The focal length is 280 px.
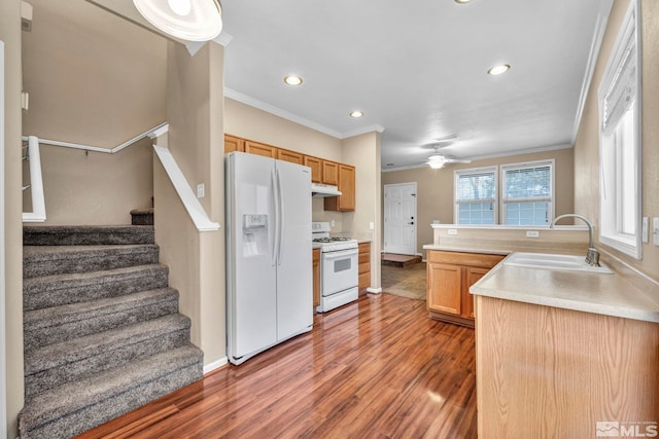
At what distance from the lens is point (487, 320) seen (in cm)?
137

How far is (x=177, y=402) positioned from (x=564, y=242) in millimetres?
3683

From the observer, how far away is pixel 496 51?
2.50 m

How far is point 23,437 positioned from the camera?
144 centimetres

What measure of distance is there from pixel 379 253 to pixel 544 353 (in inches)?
129

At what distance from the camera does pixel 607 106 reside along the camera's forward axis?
2023mm

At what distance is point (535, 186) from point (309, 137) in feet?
16.8

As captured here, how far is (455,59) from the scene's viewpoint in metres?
2.61

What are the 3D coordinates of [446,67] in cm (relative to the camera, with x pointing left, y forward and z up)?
(-114, 275, 149)

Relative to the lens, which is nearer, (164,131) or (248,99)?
(164,131)

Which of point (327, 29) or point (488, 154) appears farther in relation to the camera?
point (488, 154)

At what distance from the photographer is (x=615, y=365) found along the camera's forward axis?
1.11 metres

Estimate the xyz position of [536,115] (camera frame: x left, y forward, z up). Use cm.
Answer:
(-299, 405, 150)

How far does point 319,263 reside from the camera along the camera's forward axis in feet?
11.6

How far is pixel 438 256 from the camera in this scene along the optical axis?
3.27 metres

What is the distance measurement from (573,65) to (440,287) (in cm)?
257

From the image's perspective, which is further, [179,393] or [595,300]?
[179,393]

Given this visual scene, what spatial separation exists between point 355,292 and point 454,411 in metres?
2.29

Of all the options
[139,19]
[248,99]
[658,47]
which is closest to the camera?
[658,47]

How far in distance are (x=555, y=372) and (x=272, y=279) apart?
2.06 meters

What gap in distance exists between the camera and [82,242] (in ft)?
8.86

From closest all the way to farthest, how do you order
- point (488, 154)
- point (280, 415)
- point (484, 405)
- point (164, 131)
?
point (484, 405)
point (280, 415)
point (164, 131)
point (488, 154)

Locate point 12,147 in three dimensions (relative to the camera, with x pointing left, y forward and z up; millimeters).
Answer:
(1658, 1475, 377)
